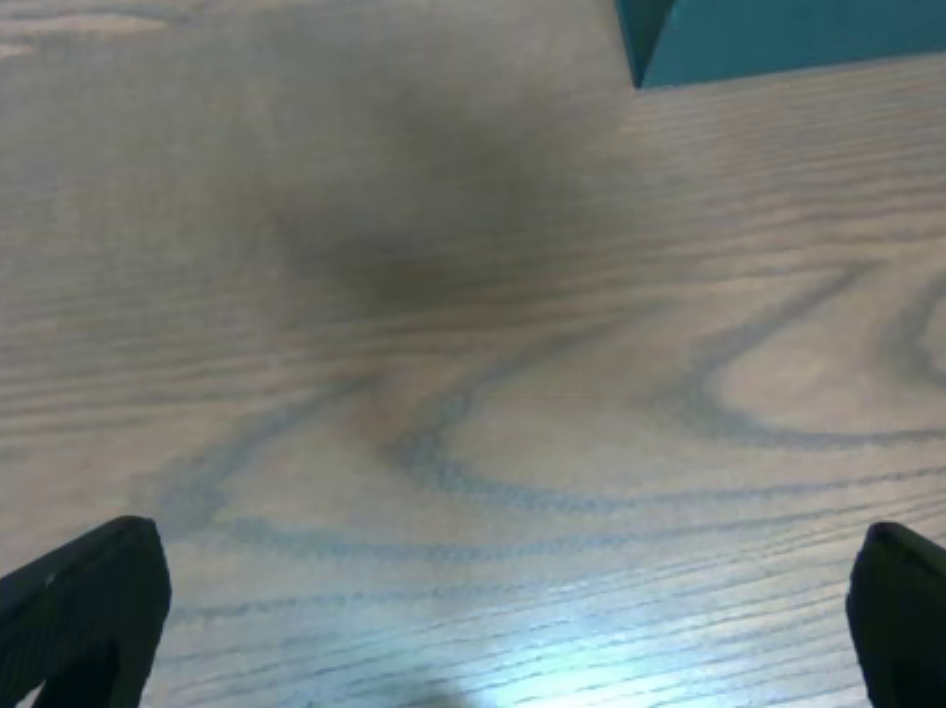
**Question:** Estimate the gripper-frame move that brings the fingertips to the small blue box located at column 718, row 21. Answer in meters.
**Answer:** 0.084 m right, 0.041 m up and 0.237 m forward from the fingertips.

